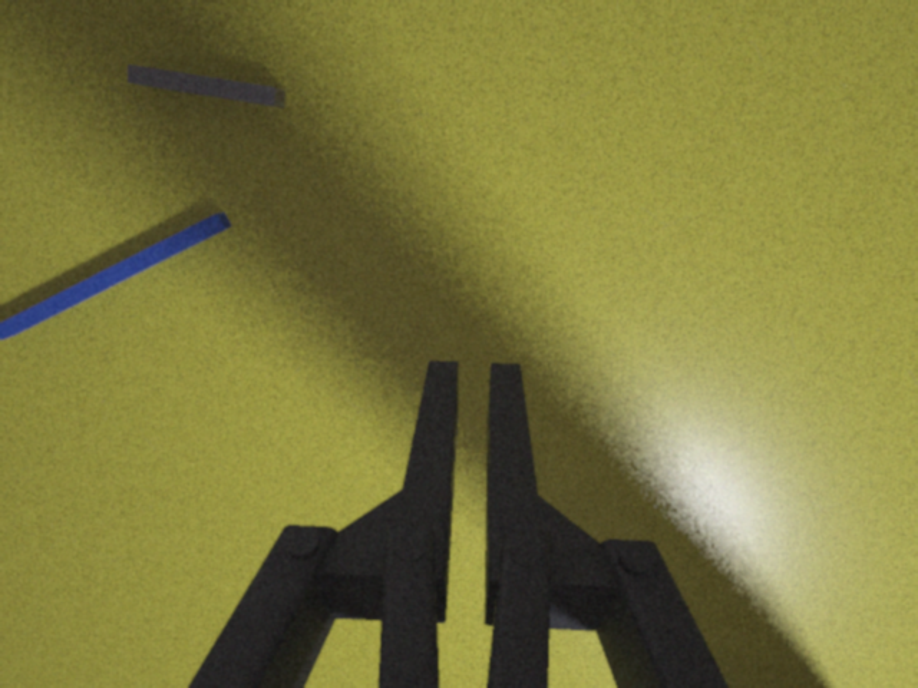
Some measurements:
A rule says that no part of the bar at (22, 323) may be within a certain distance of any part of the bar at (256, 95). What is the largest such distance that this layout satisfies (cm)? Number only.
6.4

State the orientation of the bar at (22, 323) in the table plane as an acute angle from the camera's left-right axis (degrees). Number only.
25

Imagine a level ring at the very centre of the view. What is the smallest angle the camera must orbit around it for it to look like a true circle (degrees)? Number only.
16

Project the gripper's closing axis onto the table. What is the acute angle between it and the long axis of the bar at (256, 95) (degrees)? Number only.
7

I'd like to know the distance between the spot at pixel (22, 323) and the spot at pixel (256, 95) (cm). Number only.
20.9

